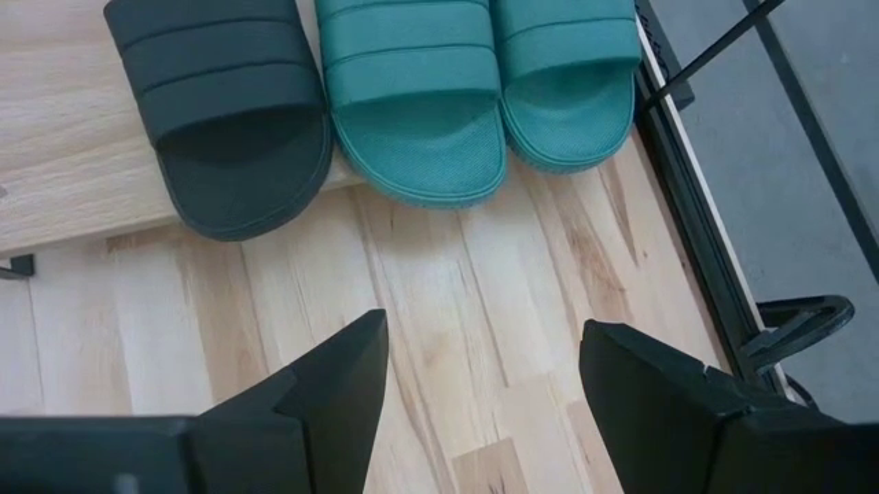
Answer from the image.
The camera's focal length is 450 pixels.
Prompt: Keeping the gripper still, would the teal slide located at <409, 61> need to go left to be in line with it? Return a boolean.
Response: False

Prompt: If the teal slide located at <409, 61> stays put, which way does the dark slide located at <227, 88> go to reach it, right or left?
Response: Right

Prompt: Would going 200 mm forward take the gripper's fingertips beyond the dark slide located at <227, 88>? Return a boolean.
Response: True

